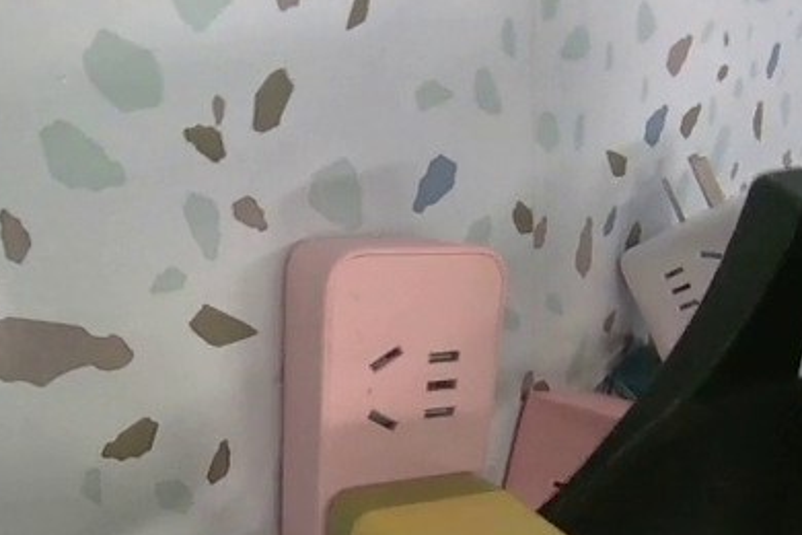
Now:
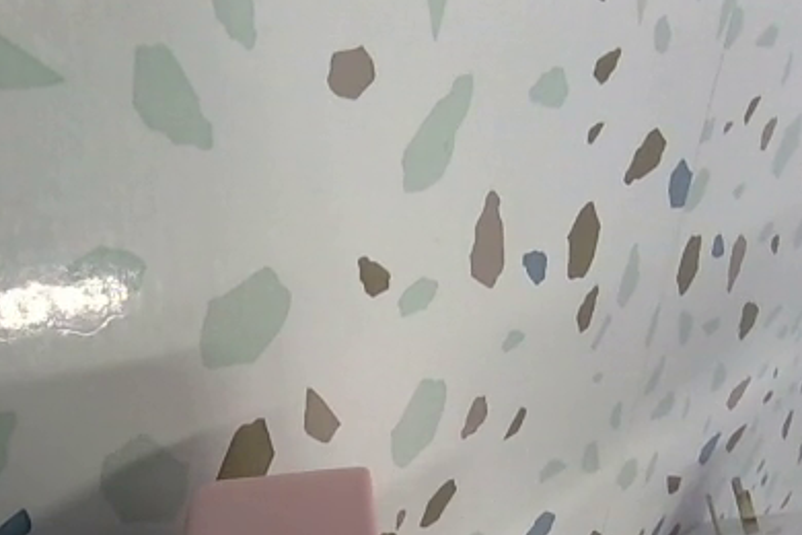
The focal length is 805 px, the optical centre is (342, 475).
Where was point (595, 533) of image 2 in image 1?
[522, 207]
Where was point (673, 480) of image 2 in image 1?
[616, 158]
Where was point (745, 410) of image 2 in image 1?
[695, 83]
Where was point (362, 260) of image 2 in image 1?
out of view
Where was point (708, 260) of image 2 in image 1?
out of view
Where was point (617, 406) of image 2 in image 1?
[507, 25]
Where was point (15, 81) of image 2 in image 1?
out of view
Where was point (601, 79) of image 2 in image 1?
out of view
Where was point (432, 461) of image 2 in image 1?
[246, 35]
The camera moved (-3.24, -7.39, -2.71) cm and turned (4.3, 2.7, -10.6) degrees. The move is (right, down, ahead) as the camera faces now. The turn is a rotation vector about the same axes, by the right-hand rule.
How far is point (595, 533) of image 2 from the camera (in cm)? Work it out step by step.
In image 1: (522, 207)
Lens distortion: small
Corrected for the turn = (522, 207) rotated by (-4.3, -2.7, 10.6) degrees = (519, 307)
Disparity in y = 307 − 533 = -226 px
Pixels from centre = 307 − 475 = -168 px
Depth = (focal length × move down − pixels from centre × move ahead) / disparity = (805 × (-7.39) − (-168) × (-2.71)) / (-226) = (-5948.95 − 455.28) / (-226) = -6404.23 / (-226) = 28.3 cm
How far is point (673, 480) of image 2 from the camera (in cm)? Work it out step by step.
In image 1: (616, 158)
Lens distortion: small
Corrected for the turn = (616, 158) rotated by (-4.3, -2.7, 10.6) degrees = (614, 280)
Disparity in y = 280 − 480 = -200 px
Pixels from centre = 280 − 475 = -195 px
Depth = (focal length × move down − pixels from centre × move ahead) / disparity = (805 × (-7.39) − (-195) × (-2.71)) / (-200) = (-5948.95 − 528.45) / (-200) = -6477.4 / (-200) = 32.4 cm
